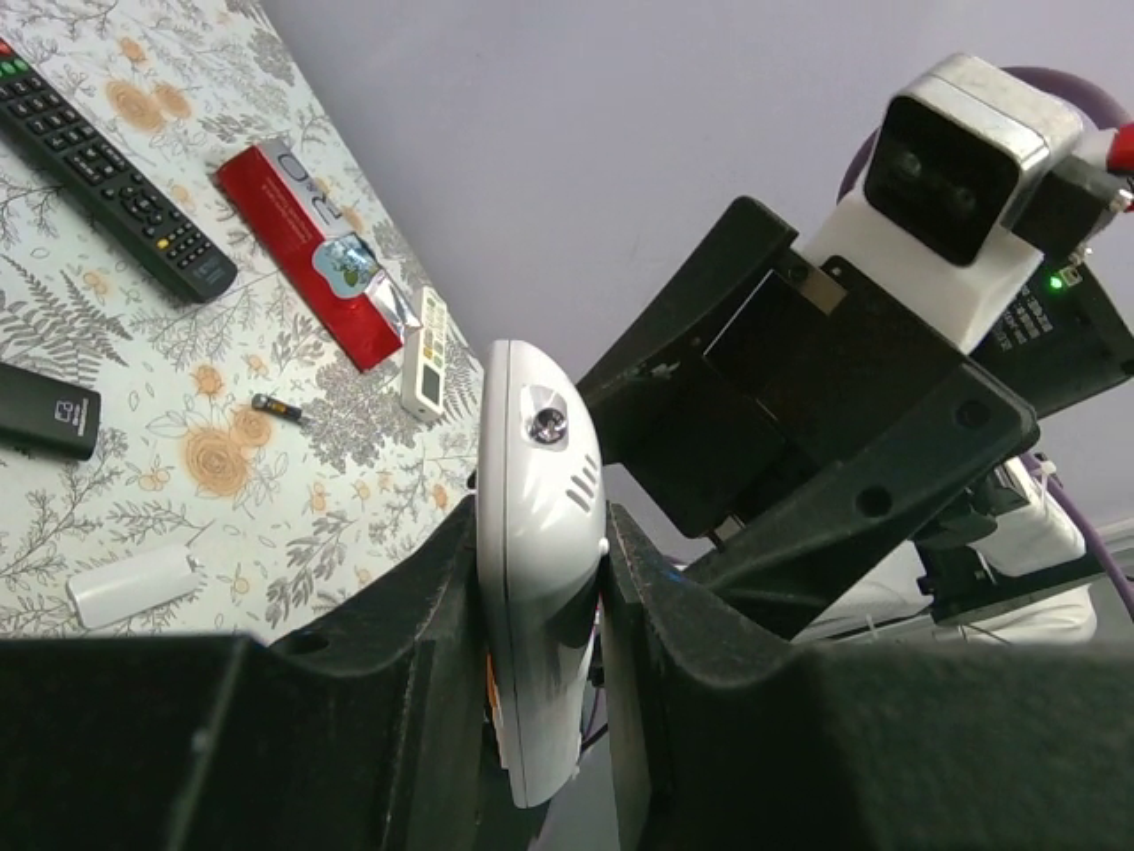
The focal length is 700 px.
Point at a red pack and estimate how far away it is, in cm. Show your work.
Location: (332, 266)
Edges: (244, 151), (394, 351)
Apparent size = √((394 − 244)² + (351 − 151)²) = 250 px
Actual size ≈ 18.1 cm
Distance = focal length × actual size ÷ apparent size = 700 × 18.1 ÷ 250 = 50.7 cm
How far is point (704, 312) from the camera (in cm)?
20.9
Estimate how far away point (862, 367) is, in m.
0.203
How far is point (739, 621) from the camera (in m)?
0.083
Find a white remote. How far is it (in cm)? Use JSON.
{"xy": [422, 367], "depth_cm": 61.9}
